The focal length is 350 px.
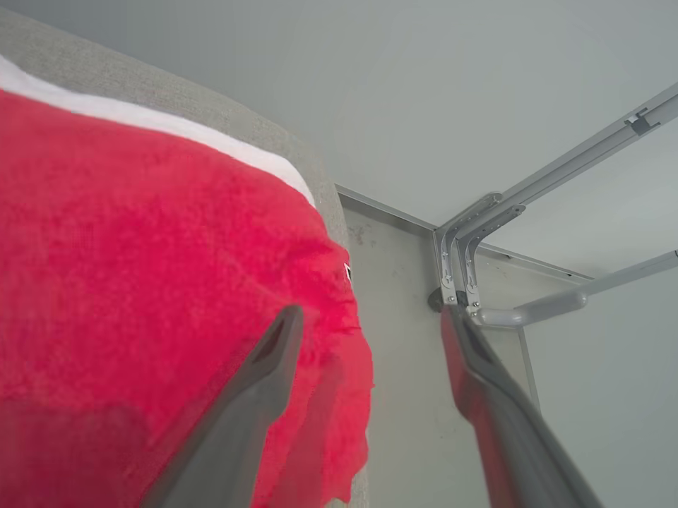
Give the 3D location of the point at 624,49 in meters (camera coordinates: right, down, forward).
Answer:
(0.398, -0.288, 0.469)

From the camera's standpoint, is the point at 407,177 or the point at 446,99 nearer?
the point at 446,99

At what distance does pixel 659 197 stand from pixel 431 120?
1.735 feet

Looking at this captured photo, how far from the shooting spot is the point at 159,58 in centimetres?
50.2

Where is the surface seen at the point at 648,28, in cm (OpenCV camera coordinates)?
(41.2, -30.3, 44.2)

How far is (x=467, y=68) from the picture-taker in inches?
20.02

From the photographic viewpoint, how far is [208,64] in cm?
51.1

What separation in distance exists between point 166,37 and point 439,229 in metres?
0.647

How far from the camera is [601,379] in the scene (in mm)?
675

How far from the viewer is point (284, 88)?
0.543 m

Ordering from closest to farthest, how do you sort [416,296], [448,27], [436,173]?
[448,27]
[436,173]
[416,296]

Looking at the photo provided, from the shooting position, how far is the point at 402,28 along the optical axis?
1.524 ft

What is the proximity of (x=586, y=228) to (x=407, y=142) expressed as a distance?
507 mm

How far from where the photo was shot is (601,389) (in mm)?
669

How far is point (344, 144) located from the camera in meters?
0.637

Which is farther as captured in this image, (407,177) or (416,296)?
(416,296)

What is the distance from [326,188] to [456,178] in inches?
18.78
